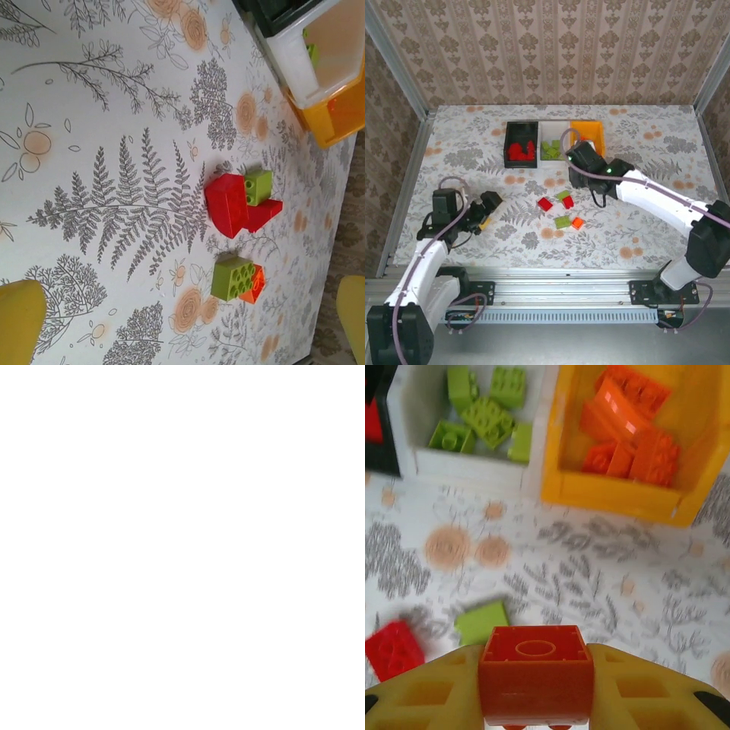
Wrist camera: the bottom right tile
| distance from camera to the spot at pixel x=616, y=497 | 23cm |
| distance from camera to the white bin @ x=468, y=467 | 23cm |
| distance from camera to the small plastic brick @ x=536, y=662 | 7cm |
